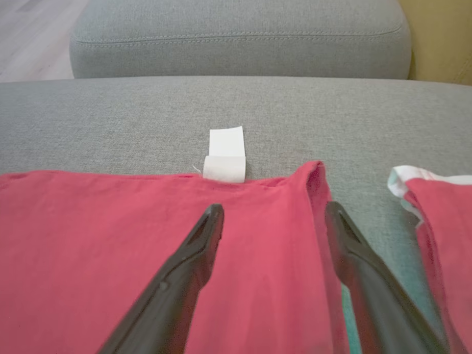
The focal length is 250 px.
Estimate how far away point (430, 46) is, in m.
0.366
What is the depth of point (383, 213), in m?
0.150
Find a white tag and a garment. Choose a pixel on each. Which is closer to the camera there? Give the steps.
White tag: at (223, 168), depth ≈ 16.4 cm
Garment: at (63, 238), depth ≈ 13.4 cm
Comparison: 13.4 < 16.4
Closer to the camera: garment
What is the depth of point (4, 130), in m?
0.195
